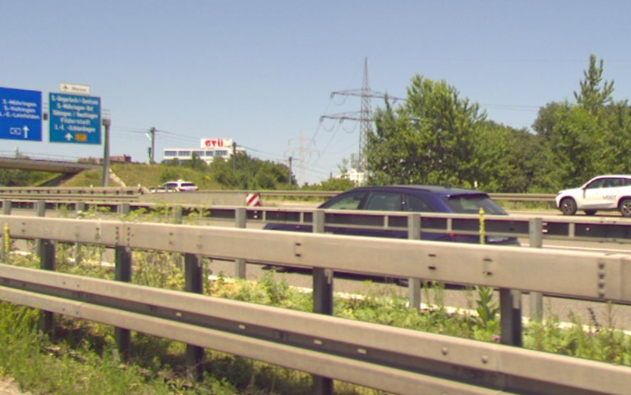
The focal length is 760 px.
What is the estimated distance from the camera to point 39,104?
7300 cm

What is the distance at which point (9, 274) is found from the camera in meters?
12.8

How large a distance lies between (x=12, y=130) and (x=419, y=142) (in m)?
42.0

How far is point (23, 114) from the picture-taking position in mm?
71966

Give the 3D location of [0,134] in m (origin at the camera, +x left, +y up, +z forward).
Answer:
(27.93, 5.57, 70.57)

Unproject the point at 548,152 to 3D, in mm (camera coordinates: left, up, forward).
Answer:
(-12536, 2322, 39737)

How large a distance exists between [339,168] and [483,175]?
1239 cm

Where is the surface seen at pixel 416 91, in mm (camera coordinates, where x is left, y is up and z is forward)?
(-6597, 6608, 48268)

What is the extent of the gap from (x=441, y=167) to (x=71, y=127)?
140ft

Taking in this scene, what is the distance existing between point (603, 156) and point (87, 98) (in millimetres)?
54290

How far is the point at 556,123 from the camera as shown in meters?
38.5

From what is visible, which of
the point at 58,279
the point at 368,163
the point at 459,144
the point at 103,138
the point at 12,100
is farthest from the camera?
the point at 103,138

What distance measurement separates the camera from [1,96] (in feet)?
232

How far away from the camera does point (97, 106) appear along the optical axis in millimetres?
76803

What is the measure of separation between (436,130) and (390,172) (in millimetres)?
5400

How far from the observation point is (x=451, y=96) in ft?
153

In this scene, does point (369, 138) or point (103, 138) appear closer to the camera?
point (369, 138)

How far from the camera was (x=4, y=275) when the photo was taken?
1233cm

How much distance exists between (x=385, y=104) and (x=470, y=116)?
21.6ft

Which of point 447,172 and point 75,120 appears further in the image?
point 75,120

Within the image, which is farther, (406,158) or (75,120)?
(75,120)

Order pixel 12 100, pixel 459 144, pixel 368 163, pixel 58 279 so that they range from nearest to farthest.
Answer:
pixel 58 279 → pixel 459 144 → pixel 368 163 → pixel 12 100

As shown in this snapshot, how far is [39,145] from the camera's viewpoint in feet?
239
